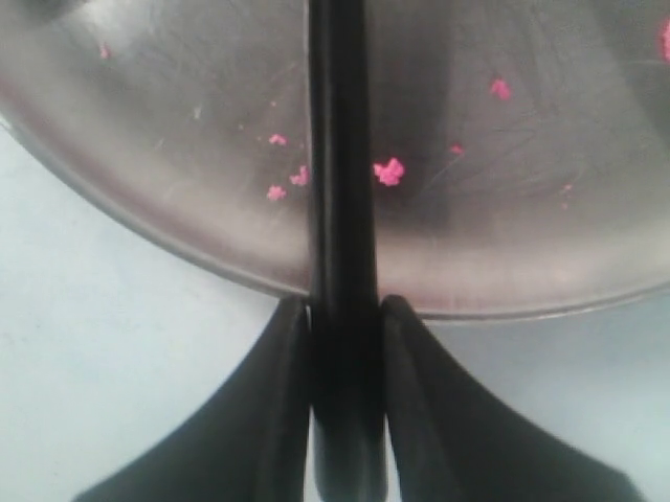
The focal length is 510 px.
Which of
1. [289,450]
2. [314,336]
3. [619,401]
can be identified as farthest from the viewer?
[619,401]

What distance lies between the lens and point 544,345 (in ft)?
0.479

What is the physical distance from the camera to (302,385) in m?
0.085

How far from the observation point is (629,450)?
150mm

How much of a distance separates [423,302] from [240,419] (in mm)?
69

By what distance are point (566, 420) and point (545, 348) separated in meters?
0.023

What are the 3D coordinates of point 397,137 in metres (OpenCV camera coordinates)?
(0.016, -0.022, 0.127)

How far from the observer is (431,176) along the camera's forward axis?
0.421ft

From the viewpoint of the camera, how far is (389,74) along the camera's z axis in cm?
12.3

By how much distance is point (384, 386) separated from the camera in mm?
83

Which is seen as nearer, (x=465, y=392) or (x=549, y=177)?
(x=465, y=392)

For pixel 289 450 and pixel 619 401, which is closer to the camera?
pixel 289 450

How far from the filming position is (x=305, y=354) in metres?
0.094

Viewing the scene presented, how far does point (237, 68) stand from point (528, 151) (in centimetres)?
7.2

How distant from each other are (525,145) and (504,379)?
0.068 m

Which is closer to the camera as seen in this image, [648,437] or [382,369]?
[382,369]

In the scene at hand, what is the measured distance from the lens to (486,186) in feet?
0.418

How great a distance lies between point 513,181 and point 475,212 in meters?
0.012

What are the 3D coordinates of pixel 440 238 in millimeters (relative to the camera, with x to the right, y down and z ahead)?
(27, 3, 132)

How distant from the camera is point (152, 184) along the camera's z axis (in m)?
0.126

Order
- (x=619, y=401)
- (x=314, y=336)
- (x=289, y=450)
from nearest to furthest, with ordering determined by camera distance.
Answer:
(x=289, y=450) < (x=314, y=336) < (x=619, y=401)

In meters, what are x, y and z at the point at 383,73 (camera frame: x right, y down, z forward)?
(0.012, -0.037, 0.123)
